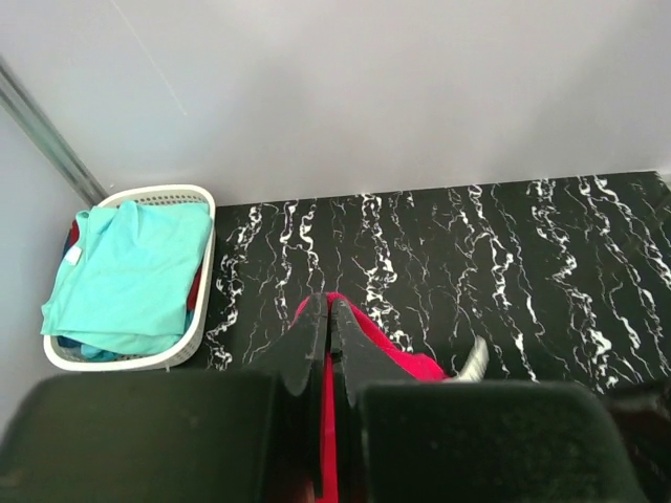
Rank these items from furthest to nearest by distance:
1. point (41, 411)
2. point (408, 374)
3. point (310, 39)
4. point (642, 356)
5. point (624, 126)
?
point (624, 126) → point (642, 356) → point (310, 39) → point (408, 374) → point (41, 411)

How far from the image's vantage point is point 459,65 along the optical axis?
0.62m

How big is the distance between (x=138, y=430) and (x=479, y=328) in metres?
0.69

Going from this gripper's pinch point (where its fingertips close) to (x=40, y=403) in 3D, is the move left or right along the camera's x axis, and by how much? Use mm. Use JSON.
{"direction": "left", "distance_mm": 22}

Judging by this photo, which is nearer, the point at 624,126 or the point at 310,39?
the point at 310,39

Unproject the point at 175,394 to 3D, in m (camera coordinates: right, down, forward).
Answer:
(-0.014, 0.012, 0.035)

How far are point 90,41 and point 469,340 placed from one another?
2.322 feet

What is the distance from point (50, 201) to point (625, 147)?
3.443 ft

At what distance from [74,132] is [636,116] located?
3.198ft

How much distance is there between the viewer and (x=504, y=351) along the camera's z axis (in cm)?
64.1

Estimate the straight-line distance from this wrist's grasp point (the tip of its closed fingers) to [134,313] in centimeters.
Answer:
53.4

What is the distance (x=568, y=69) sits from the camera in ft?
2.08

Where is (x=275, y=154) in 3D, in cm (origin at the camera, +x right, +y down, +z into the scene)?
(-11.3, -18.4, 74.8)

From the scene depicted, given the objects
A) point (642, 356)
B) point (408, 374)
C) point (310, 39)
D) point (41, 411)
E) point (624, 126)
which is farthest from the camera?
point (624, 126)

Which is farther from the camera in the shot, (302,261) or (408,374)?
(302,261)

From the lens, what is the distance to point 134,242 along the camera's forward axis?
0.66m

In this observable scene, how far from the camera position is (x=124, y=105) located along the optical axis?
2.108 ft

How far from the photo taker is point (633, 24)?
22.92 inches

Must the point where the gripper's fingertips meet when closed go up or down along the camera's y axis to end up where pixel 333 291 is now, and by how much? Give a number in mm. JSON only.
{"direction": "down", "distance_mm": 45}

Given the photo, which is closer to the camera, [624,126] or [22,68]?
[22,68]

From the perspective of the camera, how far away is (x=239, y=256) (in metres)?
0.78

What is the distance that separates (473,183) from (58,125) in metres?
0.76

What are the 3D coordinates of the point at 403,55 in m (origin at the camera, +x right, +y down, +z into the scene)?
(0.098, -0.296, 0.601)

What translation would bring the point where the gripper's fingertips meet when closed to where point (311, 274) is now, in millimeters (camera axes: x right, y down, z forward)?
(-44, 15, 598)

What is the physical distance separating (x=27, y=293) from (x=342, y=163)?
1.837 feet

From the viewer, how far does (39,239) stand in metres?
0.65

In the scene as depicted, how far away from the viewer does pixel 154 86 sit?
618mm
